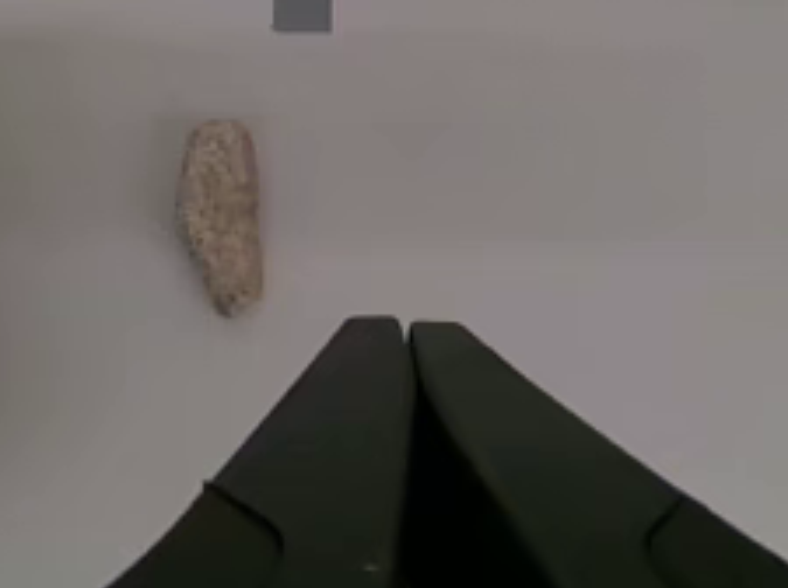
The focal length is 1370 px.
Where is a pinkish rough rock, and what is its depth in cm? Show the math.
Location: (215, 208)
Edge pixels: (213, 124), (223, 313)
Size in the image = √((223 − 213)² + (313 − 124)²) = 189 px
Physical size ≈ 6.9 cm
Depth = focal length × physical size / size in the image = 1370 × 6.9 / 189 = 50.0 cm
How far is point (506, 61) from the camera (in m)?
0.554
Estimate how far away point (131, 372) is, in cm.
49.0
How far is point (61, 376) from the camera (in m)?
0.489
